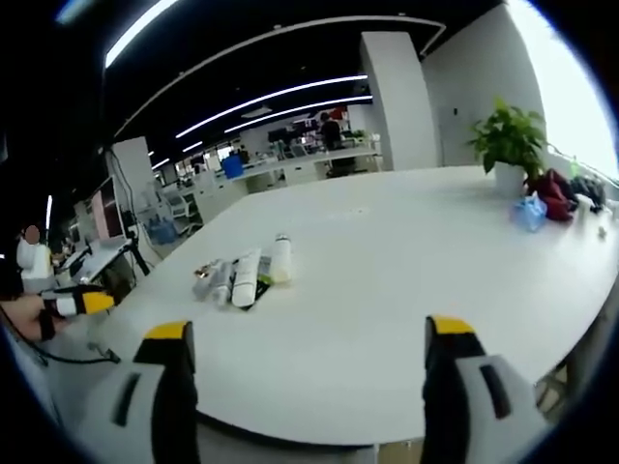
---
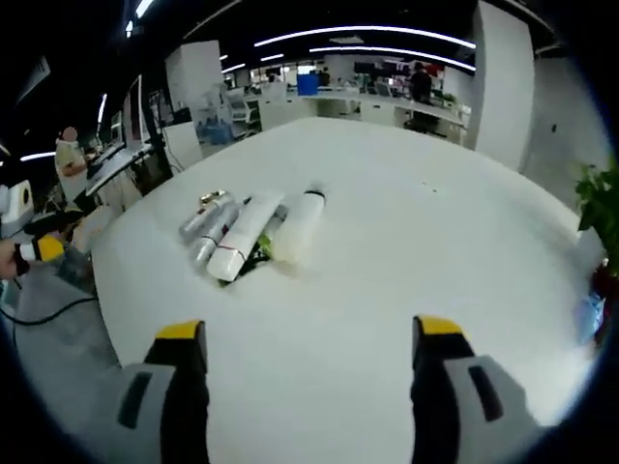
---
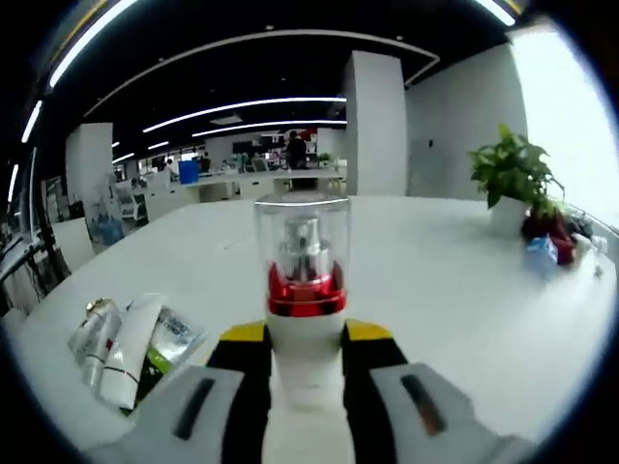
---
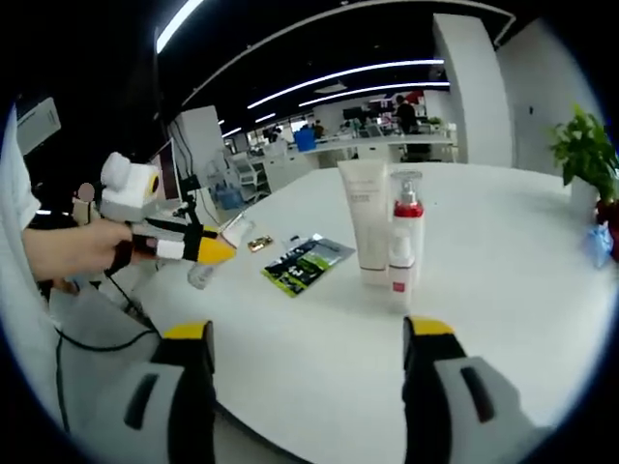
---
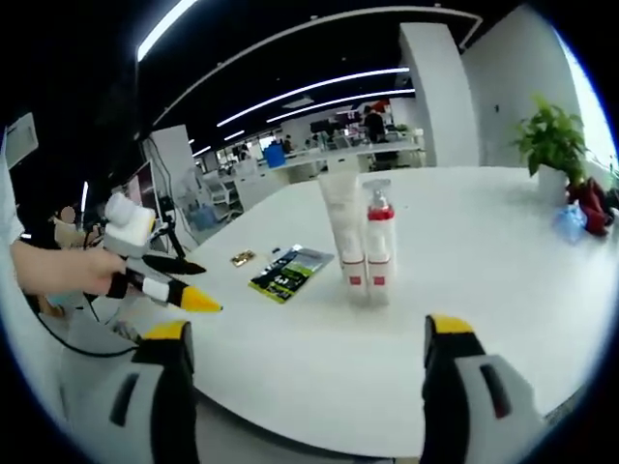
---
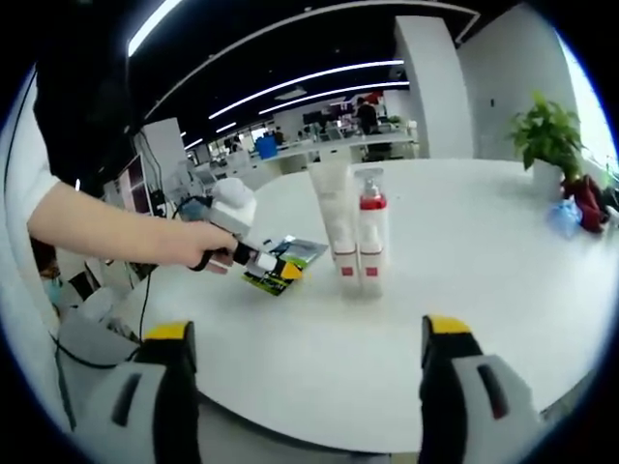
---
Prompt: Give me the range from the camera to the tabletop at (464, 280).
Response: Around 23.7 cm.

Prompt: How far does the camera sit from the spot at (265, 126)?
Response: 516.6 cm from the camera.

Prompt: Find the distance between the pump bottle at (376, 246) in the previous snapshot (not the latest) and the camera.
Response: It's about 23.4 cm away.

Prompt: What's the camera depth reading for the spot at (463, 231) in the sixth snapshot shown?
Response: Somewhere near 33.6 cm.

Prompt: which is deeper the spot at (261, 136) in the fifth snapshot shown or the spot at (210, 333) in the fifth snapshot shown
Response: The spot at (261, 136) in the fifth snapshot shown.

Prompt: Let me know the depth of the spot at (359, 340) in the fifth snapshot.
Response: Estimated at 22.9 cm.

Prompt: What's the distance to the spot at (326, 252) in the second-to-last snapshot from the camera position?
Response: It's roughly 44.7 cm from the lens.

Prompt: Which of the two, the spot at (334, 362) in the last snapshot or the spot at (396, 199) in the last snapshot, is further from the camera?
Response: The spot at (396, 199) in the last snapshot is the more distant one.

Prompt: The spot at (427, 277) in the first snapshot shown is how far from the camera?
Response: That's 29.8 cm.

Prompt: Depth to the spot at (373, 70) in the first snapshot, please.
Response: 189.5 cm or so.

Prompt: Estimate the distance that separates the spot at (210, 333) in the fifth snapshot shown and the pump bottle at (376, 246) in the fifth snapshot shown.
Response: It's about 30.3 cm.

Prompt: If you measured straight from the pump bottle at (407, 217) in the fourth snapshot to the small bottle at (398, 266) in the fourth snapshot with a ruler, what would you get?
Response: ~5.8 cm

